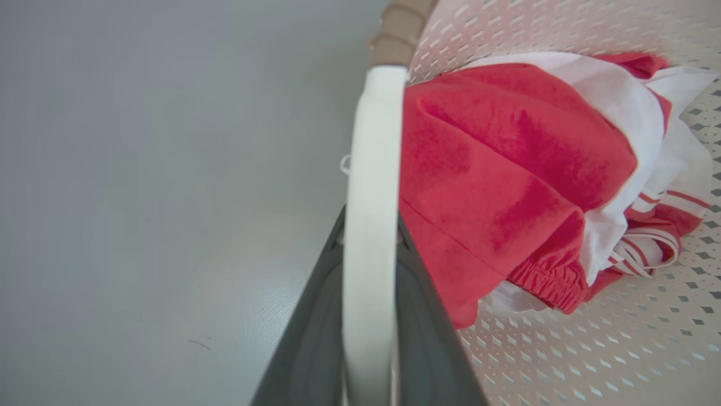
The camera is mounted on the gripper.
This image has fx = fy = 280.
**For this image, determine the depth of the point at (203,380).
Options: 24.5 centimeters | 51.4 centimeters**
24.5 centimeters

**Looking at this photo, what's the depth of the point at (195,379)?
Options: 14.3 centimeters | 41.9 centimeters | 24.5 centimeters | 8.3 centimeters**
24.5 centimeters

**What depth does the camera see the point at (215,382) at?
Options: 24.7 centimeters | 11.9 centimeters | 50.9 centimeters | 105.2 centimeters**
24.7 centimeters

